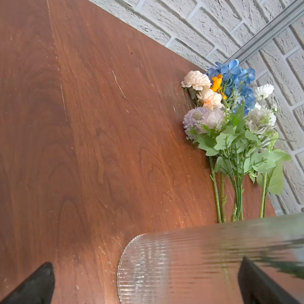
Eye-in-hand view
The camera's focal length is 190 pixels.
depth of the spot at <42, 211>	17.4cm.
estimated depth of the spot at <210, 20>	53.9cm.
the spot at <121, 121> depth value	29.4cm.
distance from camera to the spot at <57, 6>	30.8cm.
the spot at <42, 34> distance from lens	26.5cm.
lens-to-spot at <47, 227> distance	17.1cm.
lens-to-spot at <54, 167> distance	19.9cm.
